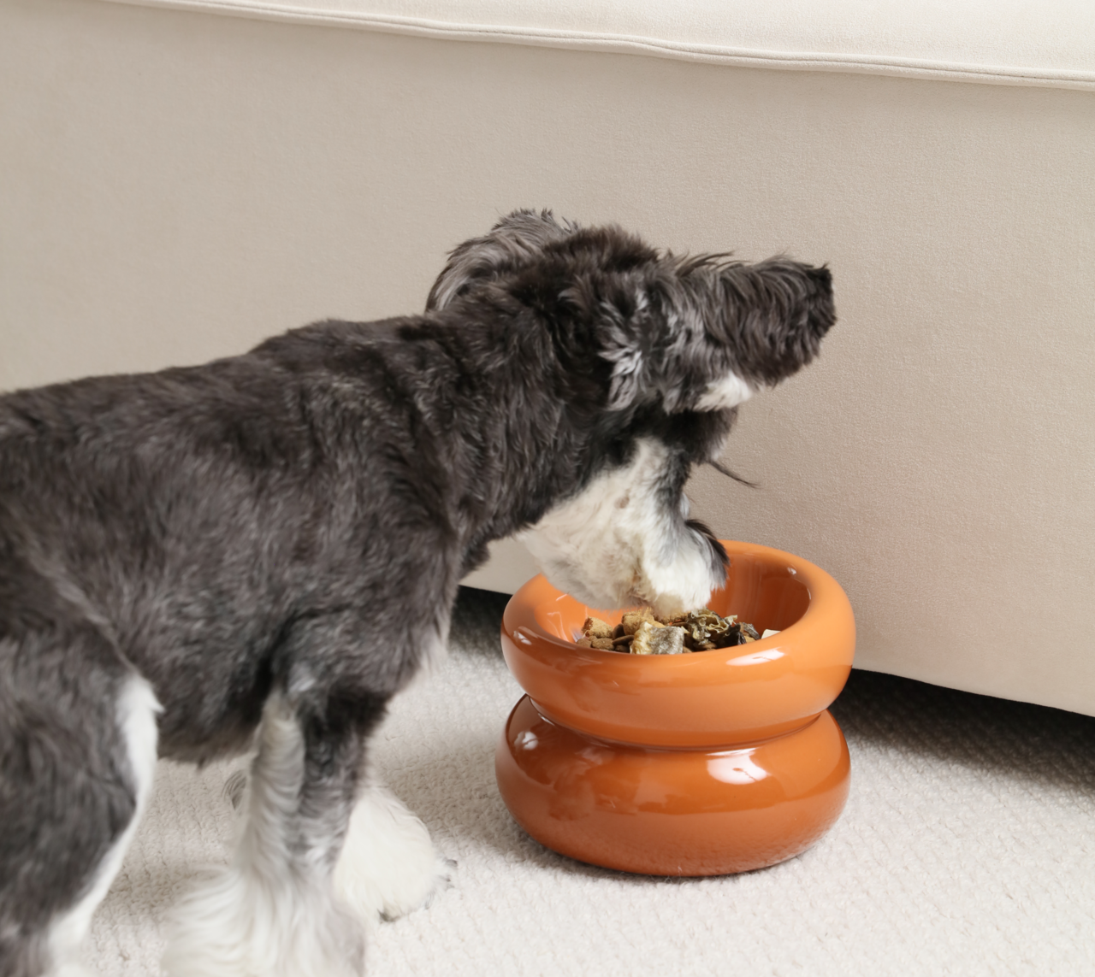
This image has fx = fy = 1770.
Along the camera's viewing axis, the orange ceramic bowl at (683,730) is 80.1 centimetres out.
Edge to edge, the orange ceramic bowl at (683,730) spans 16.5 centimetres.
